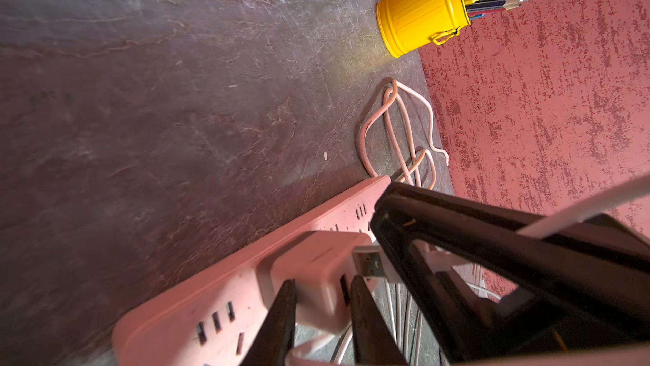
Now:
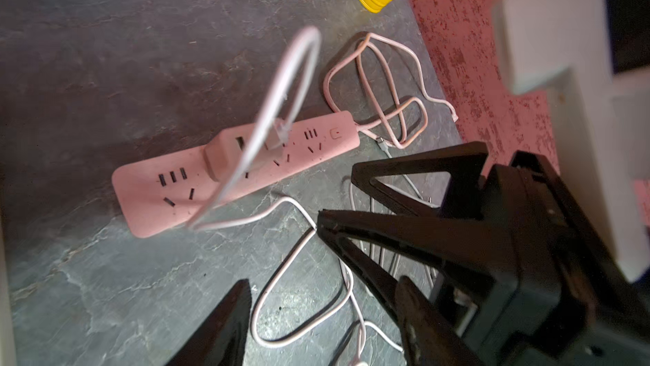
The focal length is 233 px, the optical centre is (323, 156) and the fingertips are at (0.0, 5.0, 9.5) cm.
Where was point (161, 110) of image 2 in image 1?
[188, 189]
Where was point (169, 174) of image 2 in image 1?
[211, 319]
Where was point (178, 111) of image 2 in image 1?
[210, 189]
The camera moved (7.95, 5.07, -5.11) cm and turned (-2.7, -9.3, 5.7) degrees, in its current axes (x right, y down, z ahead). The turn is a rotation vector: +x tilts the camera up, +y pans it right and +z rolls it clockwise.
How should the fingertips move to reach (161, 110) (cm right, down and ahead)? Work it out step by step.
In image 1: (188, 189)
Lens distortion: small
Without the rotation = (188, 189) rotated by (2.7, 9.3, -5.7) degrees = (238, 186)
Shift in x = 238 - 161 = 77 px
Pixels from centre = 238 - 323 = -85 px
Depth = (focal length * move right - pixels from centre * move ahead) / shift = (233 * 7.95 - (-85) * (-5.11)) / 77 = (1852.35 - 434.35) / 77 = 1418 / 77 = 18.4 cm
Right of the camera: about -12.8 cm
Down from the camera: about -3.4 cm
From the fingertips = (right, down, depth) - fingertips = (-12.8, -3.4, 18.4) - (0.0, 5.0, 9.5) = (-12.8, -8.4, 8.9) cm
If I closed now, would that point be between the fingertips? no
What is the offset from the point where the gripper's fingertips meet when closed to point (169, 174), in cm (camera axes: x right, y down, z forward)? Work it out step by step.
In image 1: (211, 319)
Lens distortion: small
Without the rotation = (211, 319) rotated by (2.7, 9.3, -5.7) degrees = (272, 302)
Shift in y = 302 - 174 = 128 px
Pixels from centre = 302 - 156 = 146 px
Depth = (focal length * move down - pixels from centre * move ahead) / shift = (233 * 5.07 - 146 * (-5.11)) / 128 = (1181.31 - (-746.06)) / 128 = 1927.37 / 128 = 15.1 cm
Right of the camera = (x - centre x) * depth / focal length = (169 - 323) * 15.1 / 233 = -10.0 cm
Down from the camera = (y - centre y) * depth / focal length = (174 - 156) * 15.1 / 233 = 1.2 cm
From the fingertips = (right, down, depth) - fingertips = (-10.0, 1.2, 15.1) - (0.0, 5.0, 9.5) = (-10.0, -3.8, 5.6) cm
If I closed now, would that point be between the fingertips? no
